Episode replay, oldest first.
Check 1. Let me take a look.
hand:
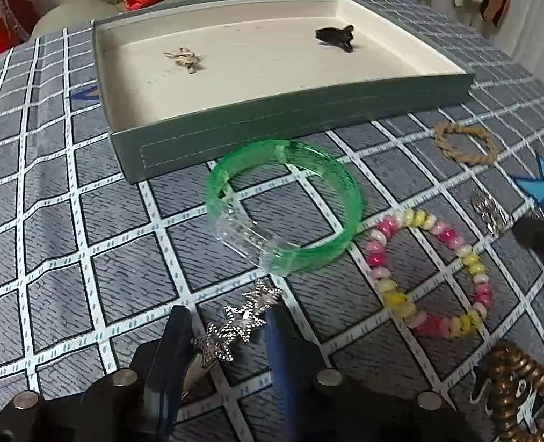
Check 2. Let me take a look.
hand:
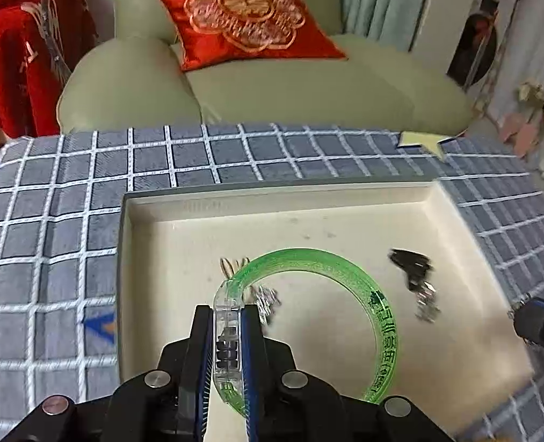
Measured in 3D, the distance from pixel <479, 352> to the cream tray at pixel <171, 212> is 28.0 centimetres.
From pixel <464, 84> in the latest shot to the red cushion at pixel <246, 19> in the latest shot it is 126.3 centimetres.
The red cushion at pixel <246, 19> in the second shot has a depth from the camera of 70.3 centimetres.
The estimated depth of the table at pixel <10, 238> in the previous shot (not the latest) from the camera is 14.1 centimetres.
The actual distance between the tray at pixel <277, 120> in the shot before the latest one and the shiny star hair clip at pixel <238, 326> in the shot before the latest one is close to 11.2 centimetres.
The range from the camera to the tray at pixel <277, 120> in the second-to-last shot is 17.9 centimetres.
